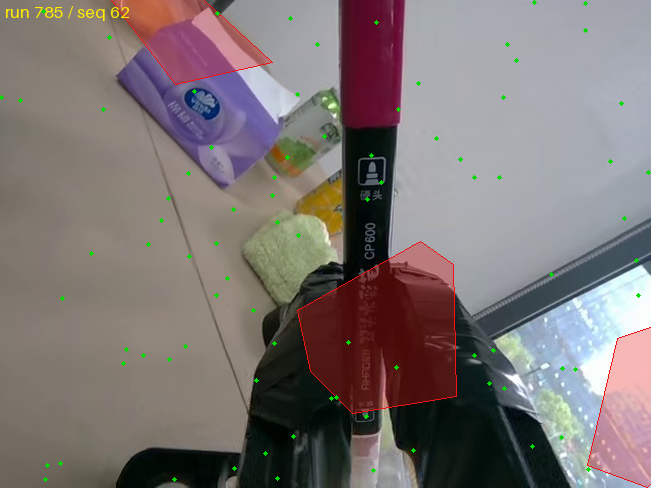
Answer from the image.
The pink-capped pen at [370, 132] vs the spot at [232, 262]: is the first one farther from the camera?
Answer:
no
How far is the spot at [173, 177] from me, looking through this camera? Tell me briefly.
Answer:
The camera is 31.1 centimetres from the spot at [173, 177].
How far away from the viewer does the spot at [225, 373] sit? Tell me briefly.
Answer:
Its depth is about 23.3 centimetres.
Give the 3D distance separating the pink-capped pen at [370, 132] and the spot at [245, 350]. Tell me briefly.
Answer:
roughly 21.2 centimetres
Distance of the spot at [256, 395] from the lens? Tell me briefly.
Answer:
The camera is 6.0 centimetres from the spot at [256, 395].
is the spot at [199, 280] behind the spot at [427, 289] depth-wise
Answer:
yes
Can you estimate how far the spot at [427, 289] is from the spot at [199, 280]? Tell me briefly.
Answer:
I get 21.4 centimetres.
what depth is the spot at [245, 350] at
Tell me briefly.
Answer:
Around 25.7 centimetres.
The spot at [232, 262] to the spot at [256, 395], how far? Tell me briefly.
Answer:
Just about 25.9 centimetres.
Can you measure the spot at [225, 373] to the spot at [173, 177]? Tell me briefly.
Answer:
It comes to 16.0 centimetres.
